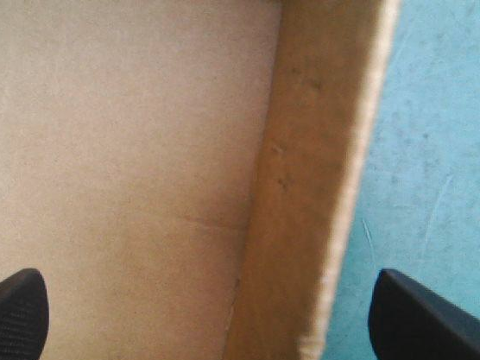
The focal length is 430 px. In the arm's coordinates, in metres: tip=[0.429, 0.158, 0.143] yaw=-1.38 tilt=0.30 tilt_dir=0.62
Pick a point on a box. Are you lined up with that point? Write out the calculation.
Box: at (158, 153)
Spot straight below the gripper: (223, 252)
Gap right in the image ≈ -0.028 m
Gap up in the image ≈ 0.041 m
Image right, in the arm's axes = (cos(yaw), sin(yaw)) = (cos(-1.38), sin(-1.38)) = (0.190, -0.982)
Image up, in the arm's axes = (-sin(yaw), cos(yaw)) = (0.982, 0.190)
Move = gap right × image right + gap up × image up = -0.028 × (0.190, -0.982) + 0.041 × (0.982, 0.190) = (0.035, 0.035) m
Goal = tip + move = (0.429, 0.158) + (0.035, 0.035) = (0.464, 0.193) m
Distance to move = √(0.035² + 0.035²) = 0.049 m
Lined up (within 0.02 m)? 0.049 ≥ 0.02, so no
